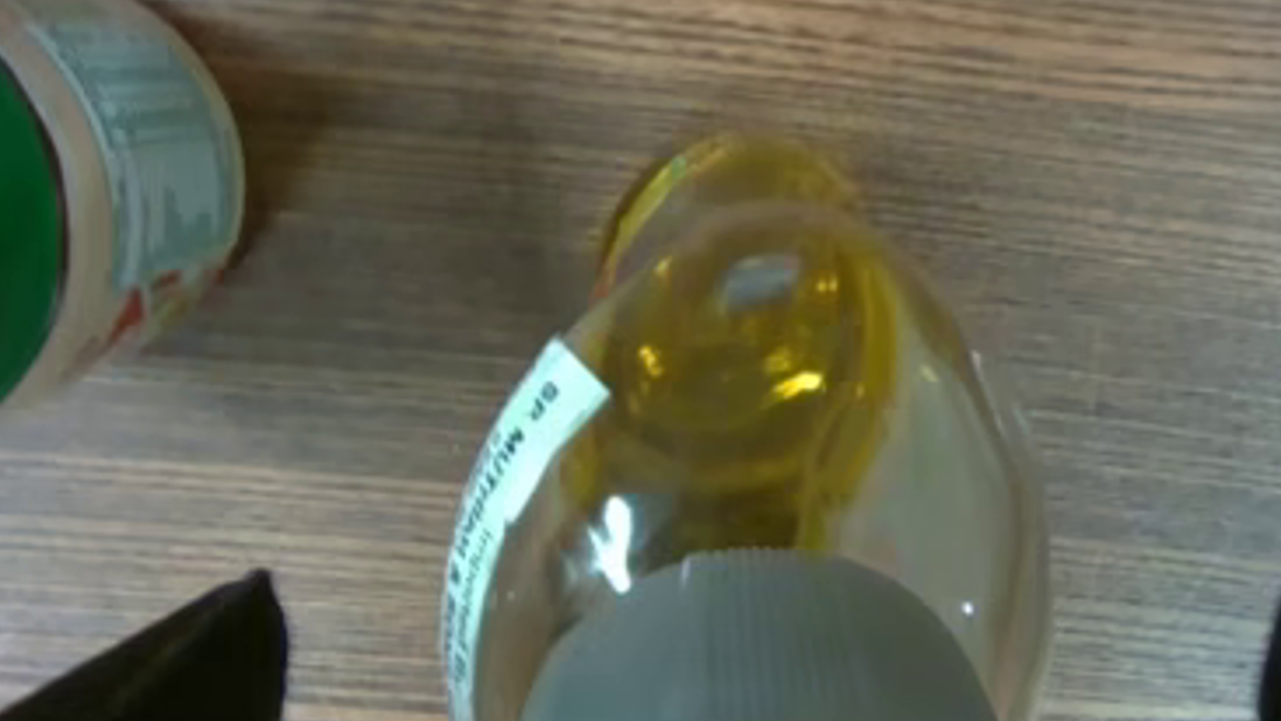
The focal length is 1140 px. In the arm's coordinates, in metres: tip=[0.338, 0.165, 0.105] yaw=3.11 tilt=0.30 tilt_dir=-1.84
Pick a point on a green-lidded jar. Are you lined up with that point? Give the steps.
Green-lidded jar: pixel (33, 197)
Where the gripper would land: (728, 330)
Offset right in the image ≈ -0.085 m
Offset up in the image ≈ 0.031 m
Image right, in the arm's axes = (cos(yaw), sin(yaw)) = (cos(3.11), sin(3.11)) = (-1.000, 0.032)
Image up, in the arm's axes = (-sin(yaw), cos(yaw)) = (-0.032, -1.000)
Move = offset right * image right + offset up * image up = -0.085 * (-1.000, 0.032) + 0.031 * (-0.032, -1.000) = (0.084, -0.034) m
Target = tip + move = (0.338, 0.165) + (0.084, -0.034) = (0.422, 0.131) m
Length of the move = sqrt(0.084^2 + (-0.034)^2) = 0.091 m
Lined up (within 0.02 m)? 0.091 >= 0.02, so no
